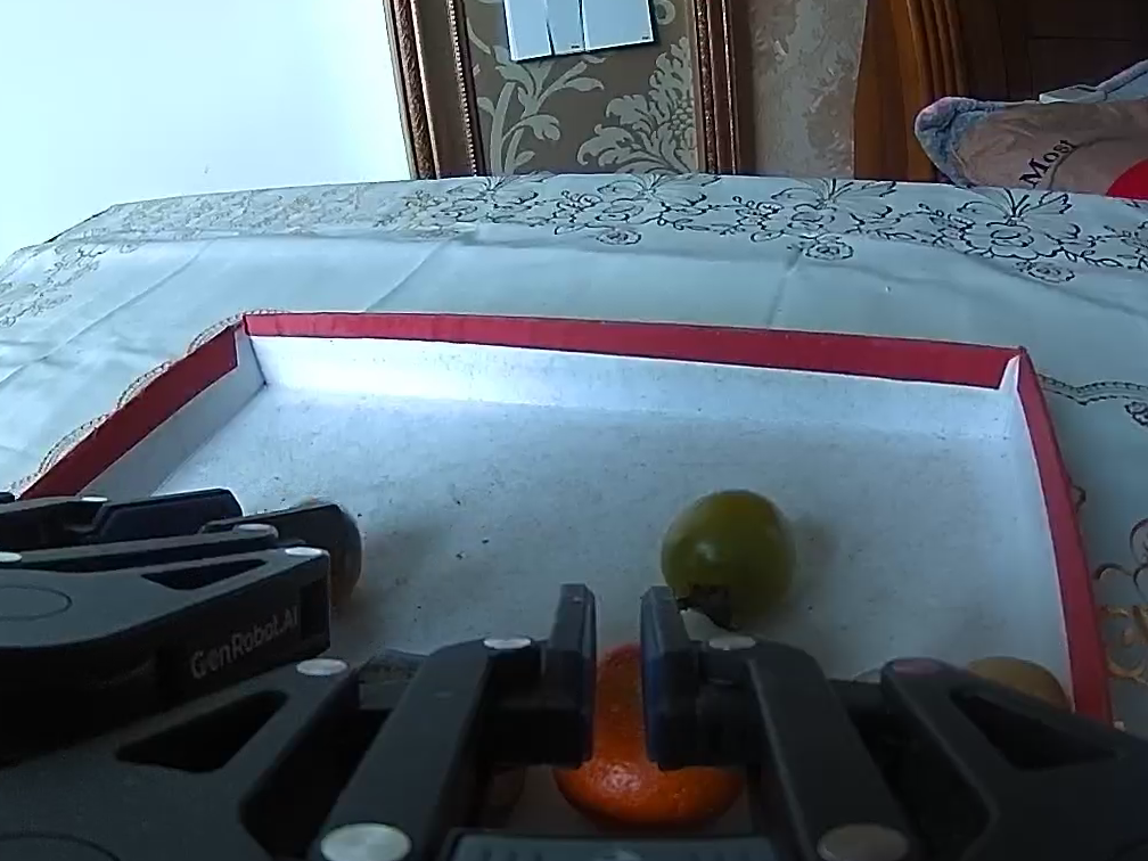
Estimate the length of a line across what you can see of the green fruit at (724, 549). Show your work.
Actual span ~ 3.3 cm
Edges: (691, 504), (769, 609)
Span in the image = sqrt((769 - 691)**2 + (609 - 504)**2) = 131 px
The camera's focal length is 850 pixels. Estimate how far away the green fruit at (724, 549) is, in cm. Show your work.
Depth = focal length * actual span / span in the image = 850 * 3.3 / 131 = 21.4 cm
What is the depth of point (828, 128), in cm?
116.0
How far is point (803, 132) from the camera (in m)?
1.148
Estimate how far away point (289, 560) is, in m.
0.138
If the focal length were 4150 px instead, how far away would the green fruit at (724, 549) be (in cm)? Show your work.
Depth = focal length * actual span / span in the image = 4150 * 3.3 / 131 = 104.5 cm
